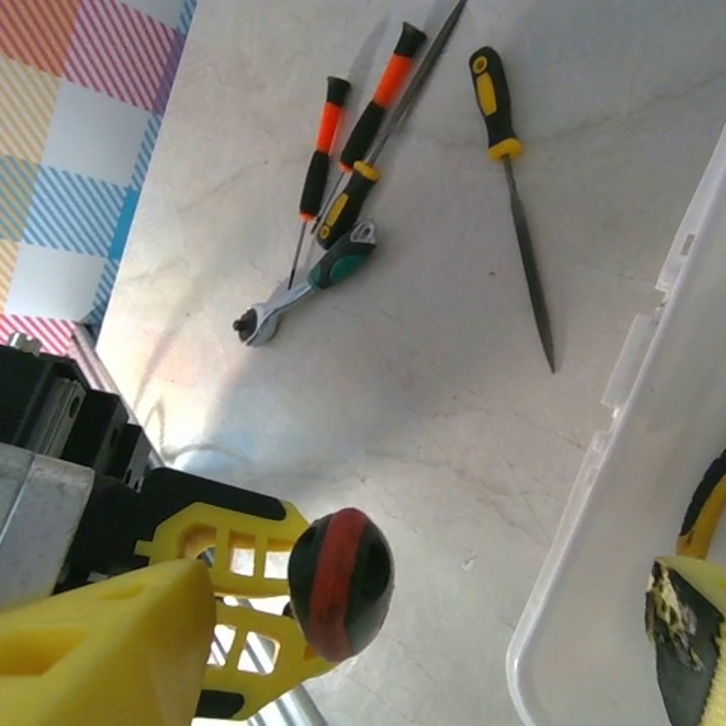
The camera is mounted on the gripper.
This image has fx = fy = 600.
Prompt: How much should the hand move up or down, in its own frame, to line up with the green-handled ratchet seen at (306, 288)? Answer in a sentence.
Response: You'd move 2.3 inches down.

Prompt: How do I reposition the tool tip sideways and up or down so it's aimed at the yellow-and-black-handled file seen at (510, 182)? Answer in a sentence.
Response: It needs 1.7 inches right and 0.9 inches up.

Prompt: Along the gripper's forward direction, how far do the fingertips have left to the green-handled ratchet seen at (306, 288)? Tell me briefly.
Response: About 12.5 inches along the axis.

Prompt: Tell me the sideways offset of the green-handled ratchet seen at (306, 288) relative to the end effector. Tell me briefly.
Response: Close to 3.2 inches left.

